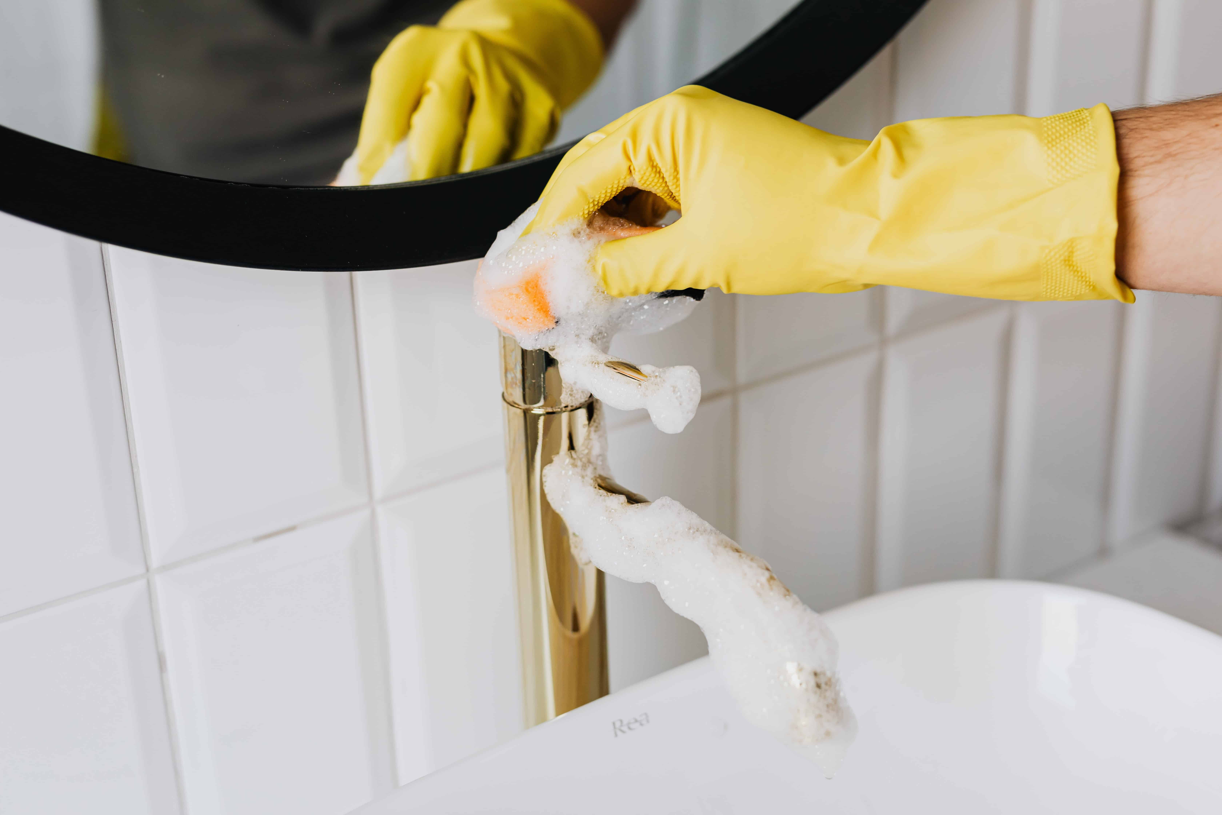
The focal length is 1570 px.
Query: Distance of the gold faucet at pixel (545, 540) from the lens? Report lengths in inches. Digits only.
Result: 31.9
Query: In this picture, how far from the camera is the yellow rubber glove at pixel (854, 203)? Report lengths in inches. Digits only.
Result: 29.9
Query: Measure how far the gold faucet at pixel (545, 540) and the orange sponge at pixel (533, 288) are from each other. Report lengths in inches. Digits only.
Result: 5.5
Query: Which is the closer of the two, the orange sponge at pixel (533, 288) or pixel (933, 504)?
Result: orange sponge at pixel (533, 288)
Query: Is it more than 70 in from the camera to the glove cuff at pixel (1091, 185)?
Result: Nope.
